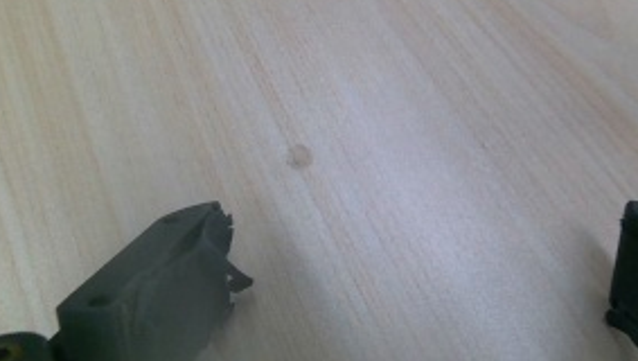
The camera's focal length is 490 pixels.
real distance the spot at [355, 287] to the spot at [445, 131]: 4.3 cm
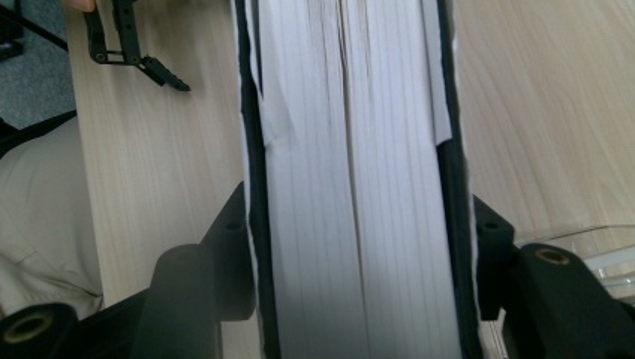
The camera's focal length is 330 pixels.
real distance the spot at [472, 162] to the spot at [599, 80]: 13.7 cm
